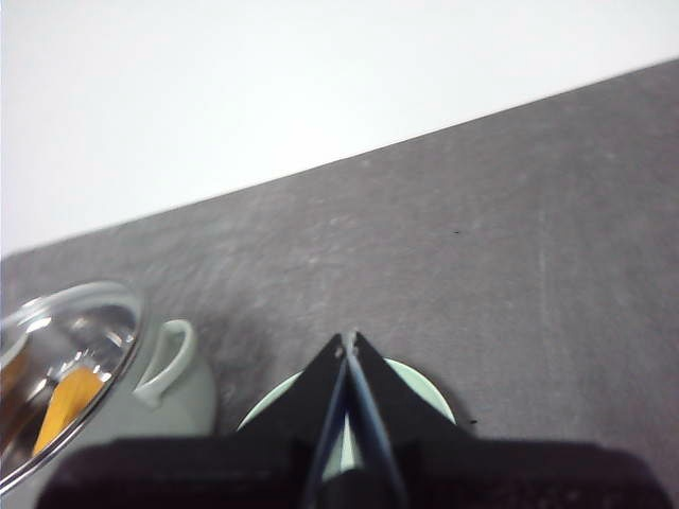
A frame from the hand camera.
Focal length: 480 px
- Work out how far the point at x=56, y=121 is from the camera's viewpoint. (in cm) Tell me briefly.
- Somewhere near 85.1 cm.
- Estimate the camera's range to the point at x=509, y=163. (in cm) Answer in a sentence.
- It's roughly 62.4 cm from the lens.
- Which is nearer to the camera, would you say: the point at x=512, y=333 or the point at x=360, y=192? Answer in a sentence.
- The point at x=512, y=333 is the nearer one.
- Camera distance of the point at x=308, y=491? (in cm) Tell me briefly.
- 7.2 cm.
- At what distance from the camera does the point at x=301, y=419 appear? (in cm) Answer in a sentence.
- The depth is 8.4 cm.
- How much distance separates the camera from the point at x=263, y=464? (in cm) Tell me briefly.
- Approximately 5.3 cm.
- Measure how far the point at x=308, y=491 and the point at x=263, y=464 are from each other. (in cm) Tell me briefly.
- Estimated: 2.3 cm.
